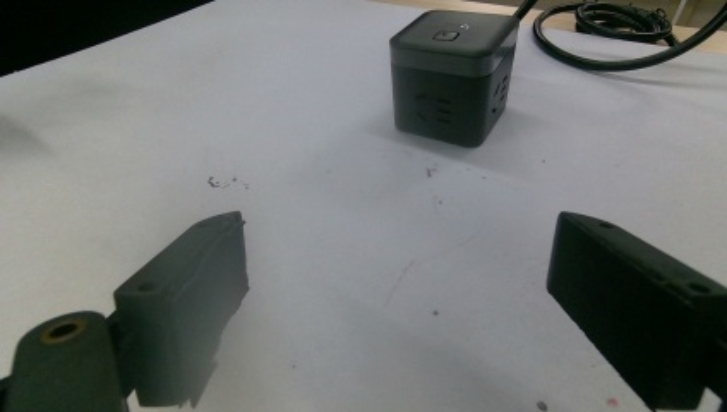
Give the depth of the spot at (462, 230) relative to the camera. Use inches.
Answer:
7.0 in
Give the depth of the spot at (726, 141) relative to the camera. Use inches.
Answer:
7.8 in
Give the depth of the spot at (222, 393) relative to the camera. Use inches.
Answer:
5.4 in
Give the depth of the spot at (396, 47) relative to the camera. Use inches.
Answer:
8.0 in
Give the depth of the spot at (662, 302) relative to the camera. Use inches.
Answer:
2.5 in
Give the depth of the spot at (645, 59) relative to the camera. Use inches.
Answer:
9.6 in
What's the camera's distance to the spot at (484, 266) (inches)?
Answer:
6.3 in
